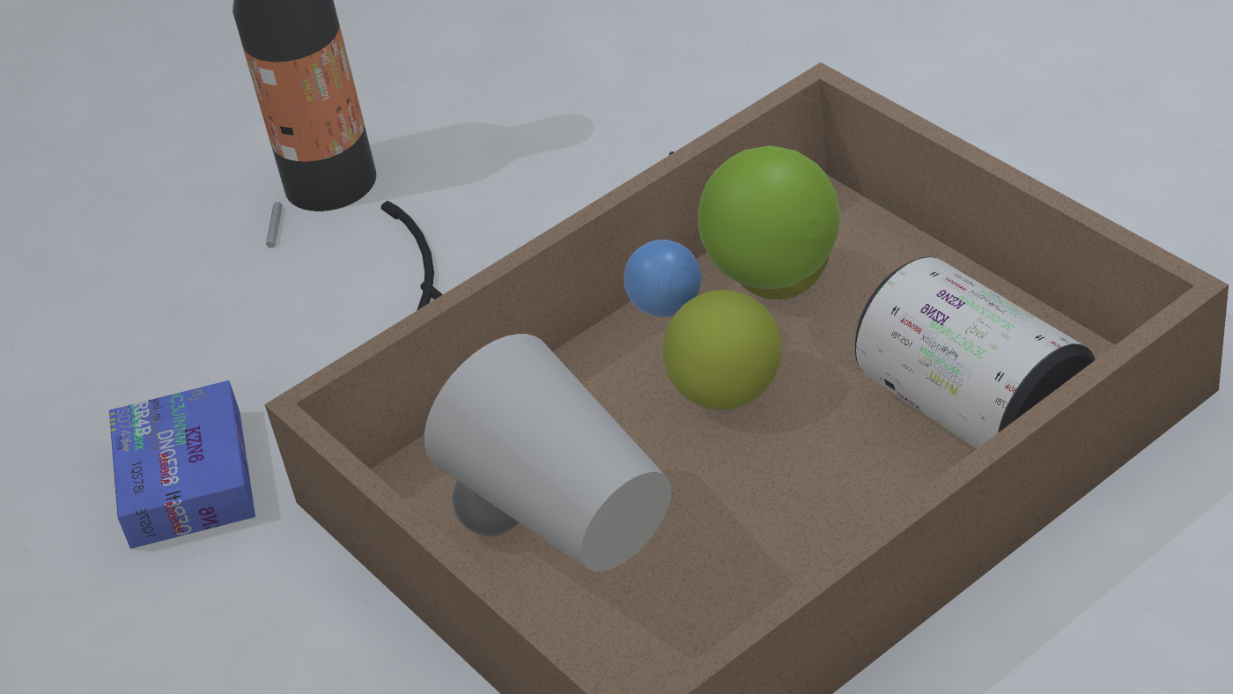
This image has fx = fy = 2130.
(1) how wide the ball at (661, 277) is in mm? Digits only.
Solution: 42
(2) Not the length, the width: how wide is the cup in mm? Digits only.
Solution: 71
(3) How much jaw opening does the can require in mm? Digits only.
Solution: 72
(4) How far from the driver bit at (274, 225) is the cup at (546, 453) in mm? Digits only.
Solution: 390
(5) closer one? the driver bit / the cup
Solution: cup
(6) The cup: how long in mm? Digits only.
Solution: 125
